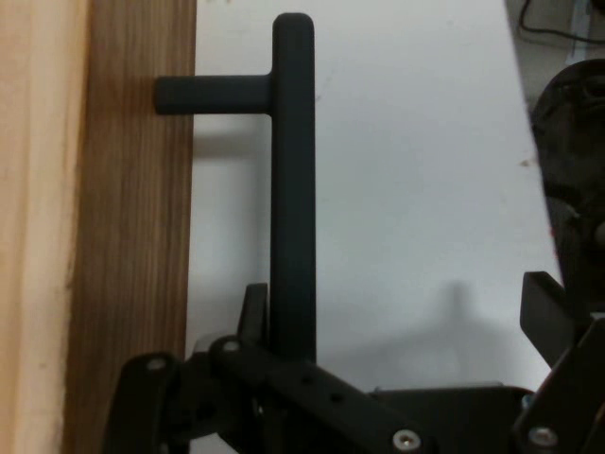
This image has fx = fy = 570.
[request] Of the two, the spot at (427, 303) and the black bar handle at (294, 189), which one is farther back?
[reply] The spot at (427, 303)
